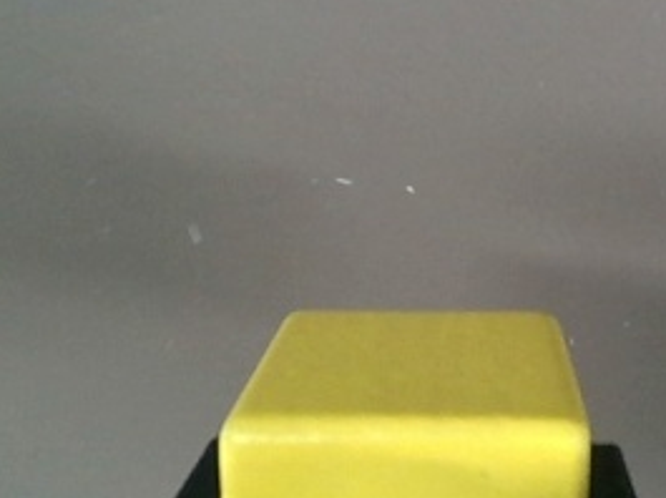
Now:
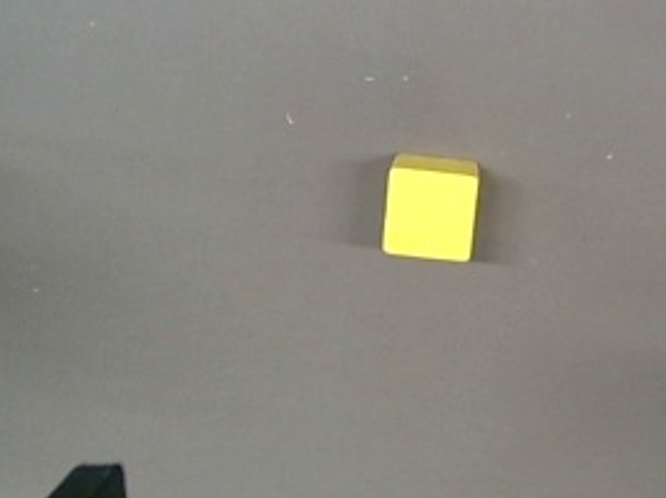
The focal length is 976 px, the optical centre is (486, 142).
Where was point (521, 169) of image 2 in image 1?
[596, 375]
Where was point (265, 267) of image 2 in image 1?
[129, 471]
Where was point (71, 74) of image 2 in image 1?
out of view
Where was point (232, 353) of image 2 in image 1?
out of view
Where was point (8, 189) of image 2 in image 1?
out of view
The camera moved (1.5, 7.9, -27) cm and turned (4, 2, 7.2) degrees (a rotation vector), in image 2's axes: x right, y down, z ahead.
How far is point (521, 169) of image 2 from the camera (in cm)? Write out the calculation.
Match in image 1: (596, 375)
Lens distortion: small
Corrected for the turn = (596, 375) rotated by (-4, -2, -7.2) degrees = (596, 433)
Shift in y = 433 − 169 = 264 px
Pixels from centre = 433 − 142 = 291 px
Depth = (focal length × move down − pixels from centre × move ahead) / shift = (976 × 7.9 − 291 × (-27)) / 264 = (7710.4 − (-7857)) / 264 = 15567.4 / 264 = 59.0 cm
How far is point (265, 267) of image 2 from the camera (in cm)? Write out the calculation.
Match in image 1: (129, 471)
Lens distortion: small
Corrected for the turn = (129, 471) rotated by (-4, -2, -7.2) degrees = (130, 600)
Shift in y = 600 − 267 = 333 px
Pixels from centre = 600 − 142 = 458 px
Depth = (focal length × move down − pixels from centre × move ahead) / shift = (976 × 7.9 − 458 × (-27)) / 333 = (7710.4 − (-12366)) / 333 = 20076.4 / 333 = 60.3 cm
